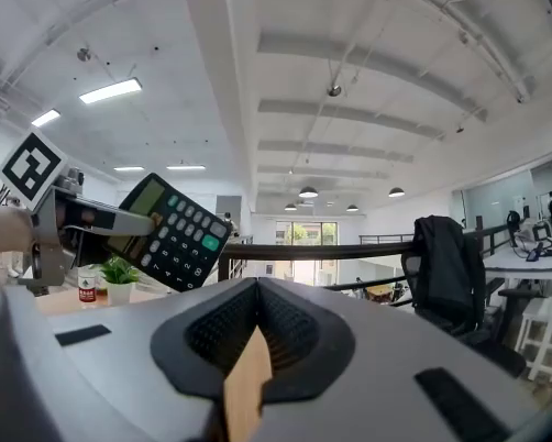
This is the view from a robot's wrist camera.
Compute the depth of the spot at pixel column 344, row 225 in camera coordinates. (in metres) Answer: 7.259 m.
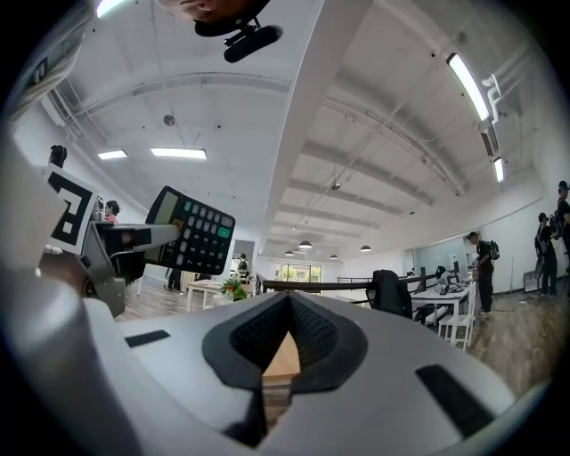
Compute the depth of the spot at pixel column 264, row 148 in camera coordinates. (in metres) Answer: 2.873 m.
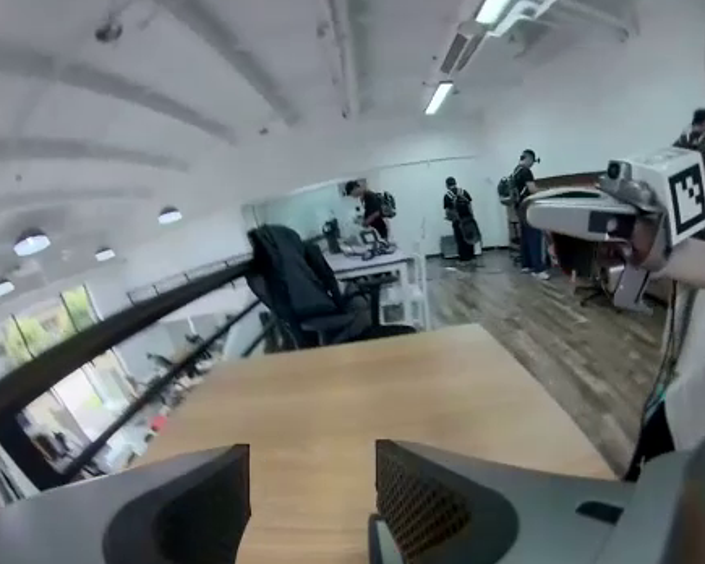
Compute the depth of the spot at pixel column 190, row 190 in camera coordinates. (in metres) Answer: 5.455 m.
